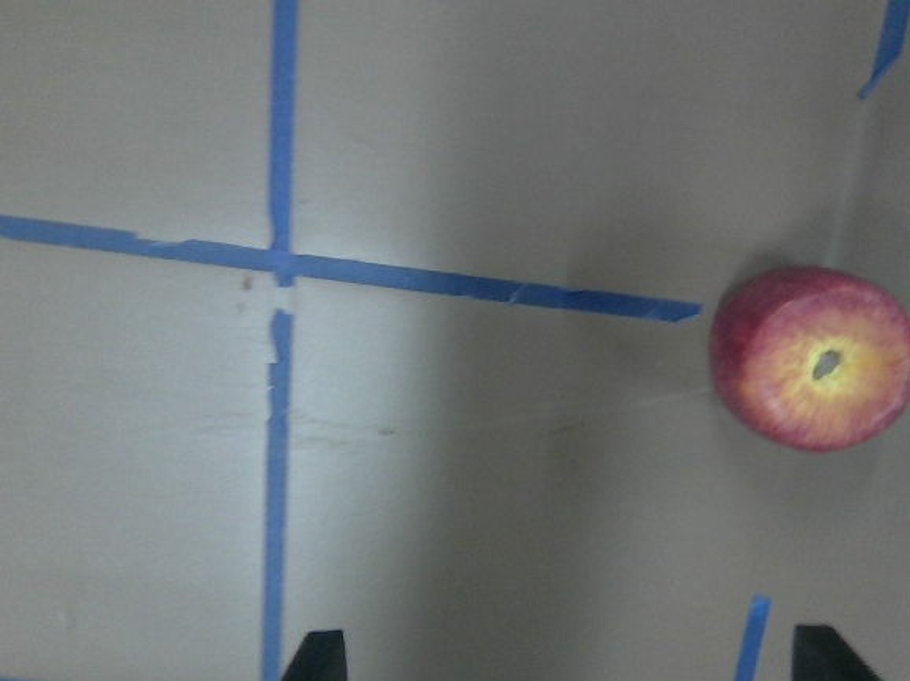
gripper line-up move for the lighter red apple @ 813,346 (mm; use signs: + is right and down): (98, -57)
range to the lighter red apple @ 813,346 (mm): 266
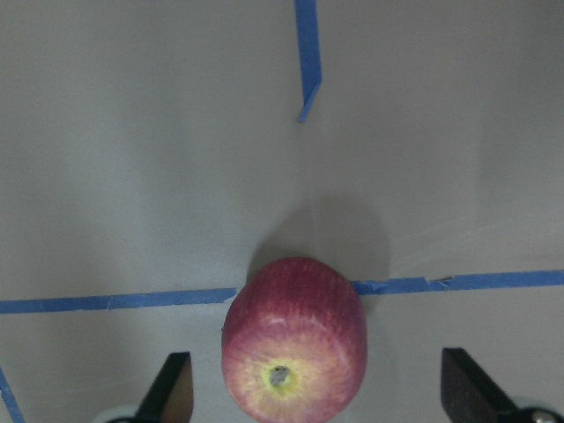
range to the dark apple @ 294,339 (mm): 181
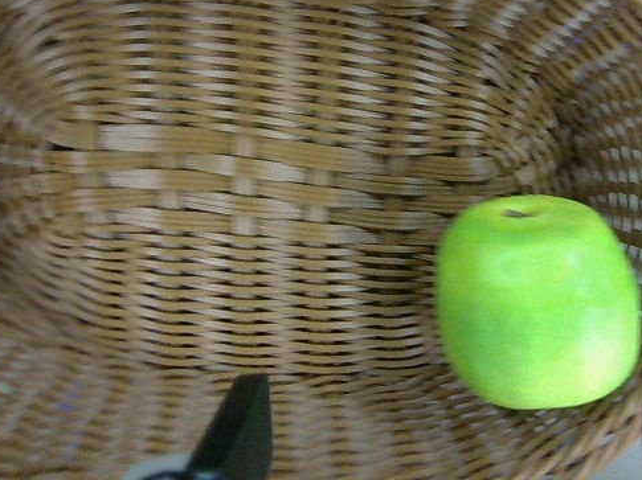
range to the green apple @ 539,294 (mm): 219
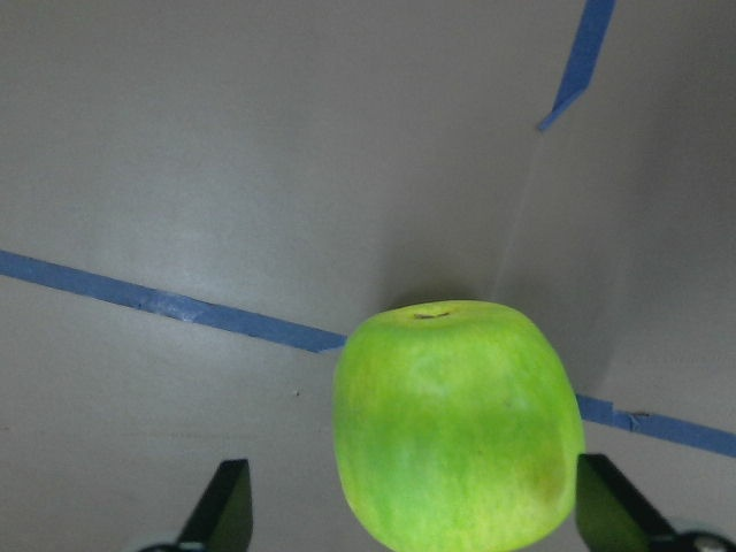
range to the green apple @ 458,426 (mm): 144
